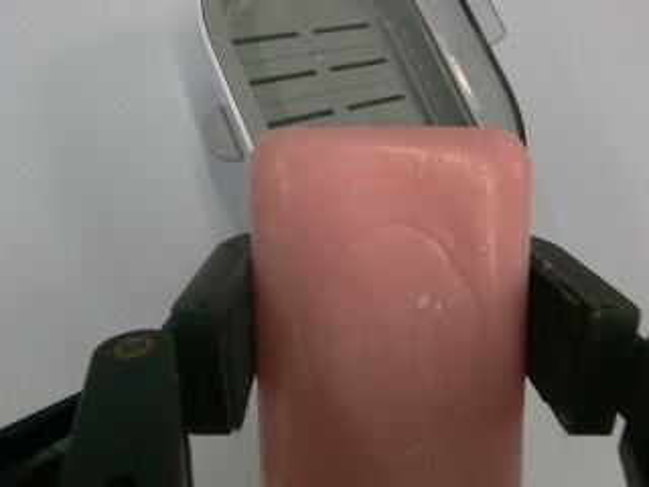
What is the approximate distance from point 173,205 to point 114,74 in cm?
6.5

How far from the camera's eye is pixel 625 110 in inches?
8.07

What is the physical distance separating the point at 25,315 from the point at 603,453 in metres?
0.234

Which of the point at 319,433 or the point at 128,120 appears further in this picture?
the point at 128,120

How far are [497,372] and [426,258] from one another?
2.5cm

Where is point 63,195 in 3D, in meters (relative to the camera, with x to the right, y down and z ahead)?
(-0.104, -0.019, 0.181)

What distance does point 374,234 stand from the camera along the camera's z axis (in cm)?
7.7

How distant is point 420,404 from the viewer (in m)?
0.079

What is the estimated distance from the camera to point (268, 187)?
80 mm

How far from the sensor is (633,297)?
0.186m

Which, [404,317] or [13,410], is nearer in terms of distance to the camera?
[404,317]

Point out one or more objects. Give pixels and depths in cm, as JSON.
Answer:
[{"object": "dish", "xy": [345, 65], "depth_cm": 16.5}]

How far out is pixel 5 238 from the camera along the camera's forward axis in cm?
17.7

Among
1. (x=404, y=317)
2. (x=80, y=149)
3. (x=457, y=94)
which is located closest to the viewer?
(x=404, y=317)

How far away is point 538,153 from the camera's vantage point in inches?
7.80

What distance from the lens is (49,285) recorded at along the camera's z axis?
0.571 feet

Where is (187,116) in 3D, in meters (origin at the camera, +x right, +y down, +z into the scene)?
(-0.058, -0.054, 0.191)
